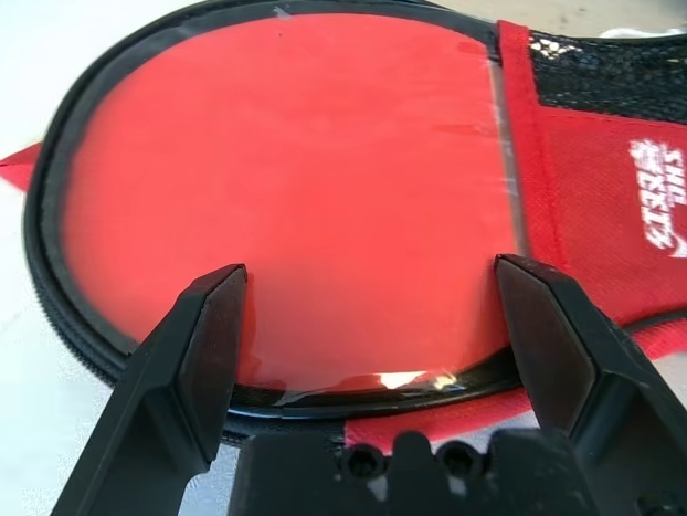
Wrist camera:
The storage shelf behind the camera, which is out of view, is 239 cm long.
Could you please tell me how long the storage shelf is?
The storage shelf is 239 cm long.
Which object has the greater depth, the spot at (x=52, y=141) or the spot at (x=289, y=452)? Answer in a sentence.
Depth comparison of the spot at (x=52, y=141) and the spot at (x=289, y=452): the farther is the spot at (x=52, y=141).
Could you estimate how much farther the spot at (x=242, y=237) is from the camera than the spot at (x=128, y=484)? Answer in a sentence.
Along the viewing axis, the spot at (x=242, y=237) lies beyond the spot at (x=128, y=484) by 2.7 inches.
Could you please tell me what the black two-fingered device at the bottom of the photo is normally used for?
It is normally used for gripping and picking up objects.
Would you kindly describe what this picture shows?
A black two-fingered gripper is positioned over a red and black fabric item with a rounded, shiny clear window, black mesh and white lettering, resting on a pale surface.
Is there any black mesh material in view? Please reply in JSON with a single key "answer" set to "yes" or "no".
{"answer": "yes"}
